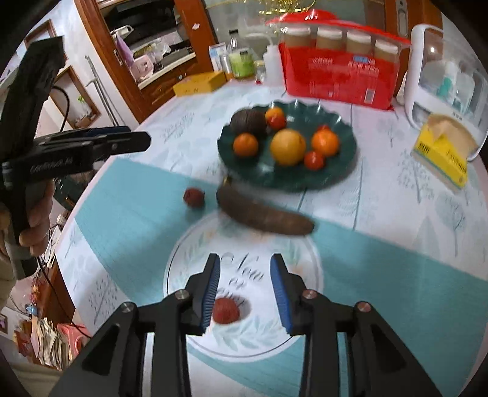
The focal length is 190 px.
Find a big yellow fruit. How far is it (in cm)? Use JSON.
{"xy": [287, 146], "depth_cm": 24.7}
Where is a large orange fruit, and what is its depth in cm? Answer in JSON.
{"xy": [326, 142], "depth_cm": 25.0}
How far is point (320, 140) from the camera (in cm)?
25.4
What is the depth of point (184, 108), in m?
0.497
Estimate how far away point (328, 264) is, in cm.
19.7
